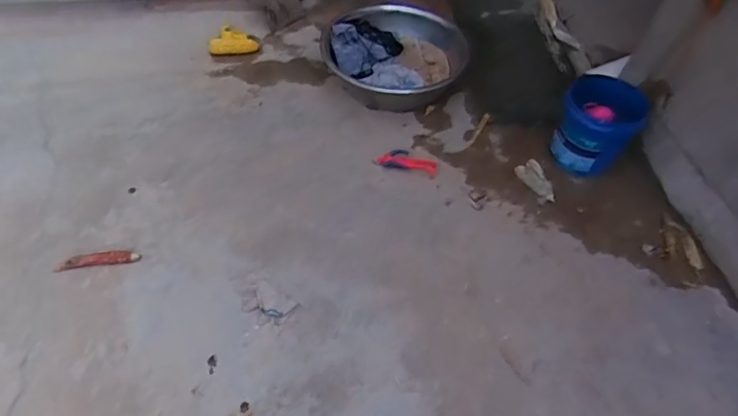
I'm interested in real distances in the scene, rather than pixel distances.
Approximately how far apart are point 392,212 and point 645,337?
34.46 inches

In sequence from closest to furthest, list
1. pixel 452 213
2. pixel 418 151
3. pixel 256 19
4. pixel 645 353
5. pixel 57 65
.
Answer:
pixel 645 353
pixel 452 213
pixel 418 151
pixel 57 65
pixel 256 19

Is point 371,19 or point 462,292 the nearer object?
point 462,292

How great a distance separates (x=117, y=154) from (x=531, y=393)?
1.609 m

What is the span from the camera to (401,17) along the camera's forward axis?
7.921 ft

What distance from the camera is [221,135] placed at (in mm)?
2044

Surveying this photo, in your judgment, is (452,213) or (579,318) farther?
(452,213)

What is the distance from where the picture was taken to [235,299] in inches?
60.77

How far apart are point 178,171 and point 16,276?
59.2cm

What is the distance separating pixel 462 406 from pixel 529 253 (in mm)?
564

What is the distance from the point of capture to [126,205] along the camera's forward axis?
1803 mm

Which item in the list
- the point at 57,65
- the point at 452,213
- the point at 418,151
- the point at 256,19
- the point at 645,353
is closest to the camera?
the point at 645,353

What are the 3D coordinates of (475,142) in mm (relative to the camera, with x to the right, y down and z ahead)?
(419, -259, 2095)

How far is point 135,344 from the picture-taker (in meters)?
1.437

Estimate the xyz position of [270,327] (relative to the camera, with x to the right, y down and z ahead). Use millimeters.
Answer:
(-274, 331, 1488)

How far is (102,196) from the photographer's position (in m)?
1.814

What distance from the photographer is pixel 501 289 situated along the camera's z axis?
163.9cm

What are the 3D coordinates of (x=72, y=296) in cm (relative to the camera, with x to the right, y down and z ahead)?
(-83.5, 24.9, 152.0)

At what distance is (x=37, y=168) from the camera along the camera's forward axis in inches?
73.76

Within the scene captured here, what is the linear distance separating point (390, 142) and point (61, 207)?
114.7 centimetres

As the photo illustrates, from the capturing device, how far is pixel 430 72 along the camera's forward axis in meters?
2.415

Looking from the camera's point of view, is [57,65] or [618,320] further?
[57,65]

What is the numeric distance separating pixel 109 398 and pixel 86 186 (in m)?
0.797
